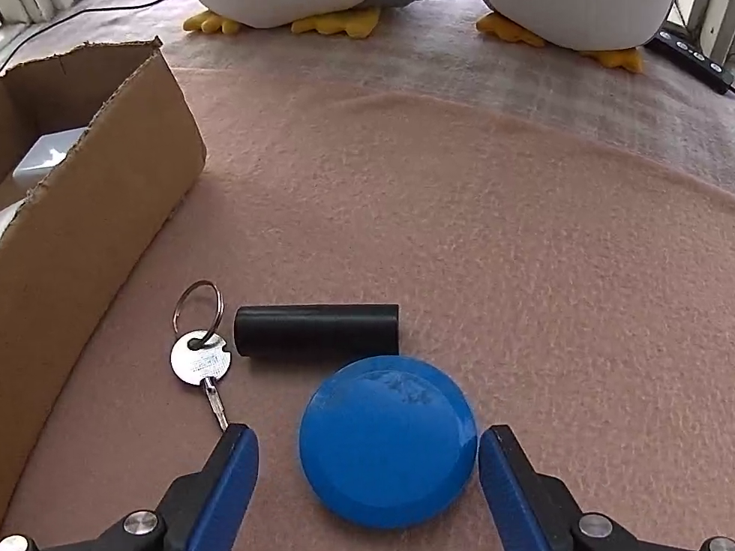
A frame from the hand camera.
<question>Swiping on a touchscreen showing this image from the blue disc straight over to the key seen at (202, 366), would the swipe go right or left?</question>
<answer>left</answer>
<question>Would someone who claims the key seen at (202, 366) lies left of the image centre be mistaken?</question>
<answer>no</answer>
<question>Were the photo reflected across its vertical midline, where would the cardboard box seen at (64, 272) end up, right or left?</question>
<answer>right</answer>
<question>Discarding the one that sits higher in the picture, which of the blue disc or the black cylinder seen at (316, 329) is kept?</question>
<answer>the blue disc</answer>
